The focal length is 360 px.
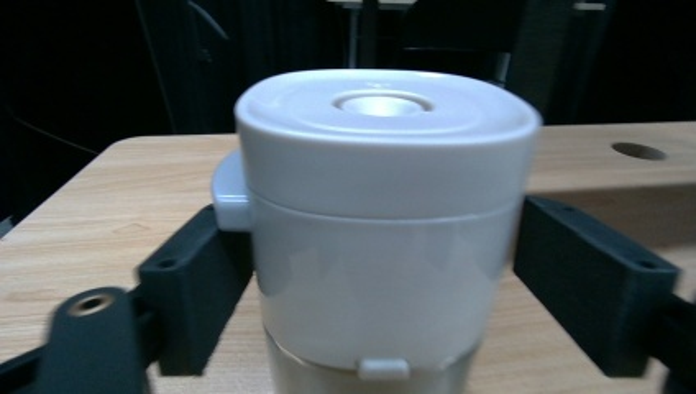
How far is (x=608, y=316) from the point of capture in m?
0.071

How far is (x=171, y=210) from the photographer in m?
0.292

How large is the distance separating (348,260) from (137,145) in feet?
1.352

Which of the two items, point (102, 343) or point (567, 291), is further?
point (567, 291)

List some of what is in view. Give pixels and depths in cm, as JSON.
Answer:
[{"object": "white lidded container", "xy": [381, 220], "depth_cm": 6.7}]

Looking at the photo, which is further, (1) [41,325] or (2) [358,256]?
(1) [41,325]

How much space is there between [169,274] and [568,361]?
201 mm

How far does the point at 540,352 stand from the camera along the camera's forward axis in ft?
0.613

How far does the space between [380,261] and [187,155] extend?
1.188ft

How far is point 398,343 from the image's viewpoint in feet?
0.264

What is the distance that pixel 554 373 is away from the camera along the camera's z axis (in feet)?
0.579

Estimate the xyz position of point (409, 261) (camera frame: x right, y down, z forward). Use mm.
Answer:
(12, 13, 72)

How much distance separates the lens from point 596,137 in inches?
18.03

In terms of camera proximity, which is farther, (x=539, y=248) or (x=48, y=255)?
(x=48, y=255)

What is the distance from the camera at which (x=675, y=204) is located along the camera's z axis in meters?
0.320

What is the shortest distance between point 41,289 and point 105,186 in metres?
0.130

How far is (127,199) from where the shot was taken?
0.999 feet

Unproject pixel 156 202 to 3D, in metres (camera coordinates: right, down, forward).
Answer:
(-0.162, 0.005, 0.301)
